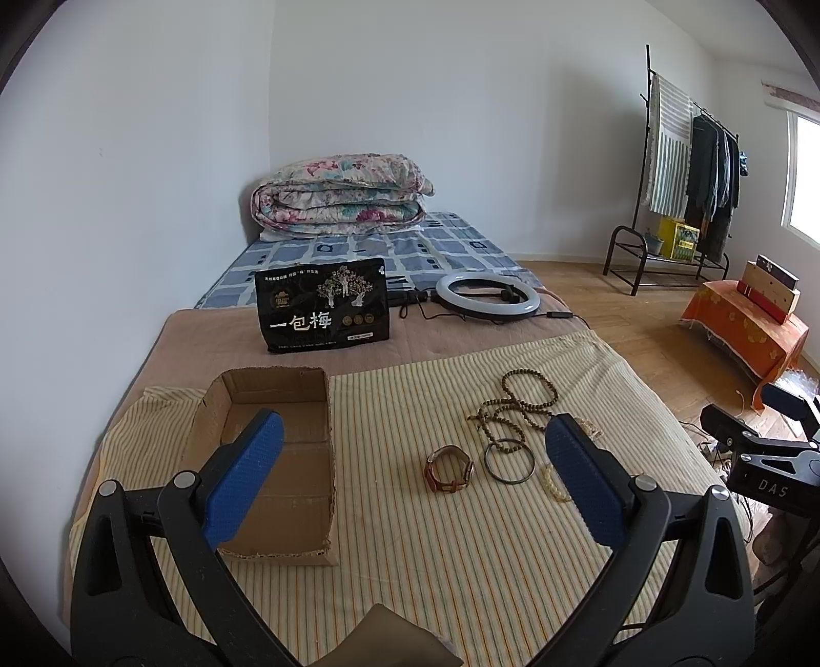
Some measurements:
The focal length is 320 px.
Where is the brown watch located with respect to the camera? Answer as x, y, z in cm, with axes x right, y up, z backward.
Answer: (2.6, -17.8, -32.3)
